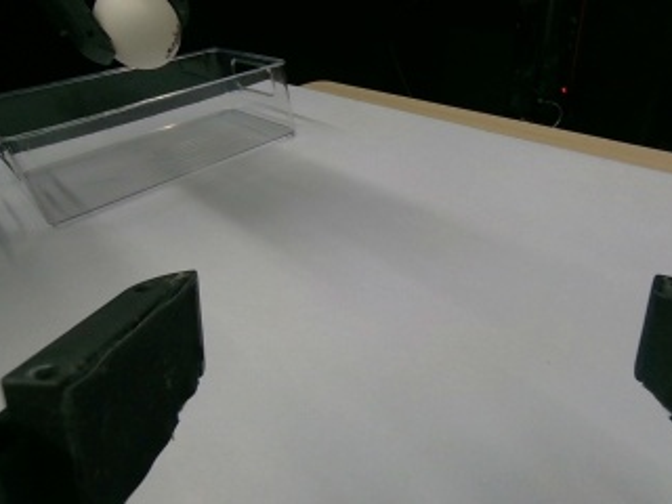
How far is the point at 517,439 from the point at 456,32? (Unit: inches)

The distance is about 56 in.

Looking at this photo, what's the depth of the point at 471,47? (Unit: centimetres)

The camera is 138 cm from the point at 471,47.

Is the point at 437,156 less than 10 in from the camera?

no

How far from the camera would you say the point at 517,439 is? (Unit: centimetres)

About 19 cm.

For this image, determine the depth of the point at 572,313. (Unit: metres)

That's 0.24 m.

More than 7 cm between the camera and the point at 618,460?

yes

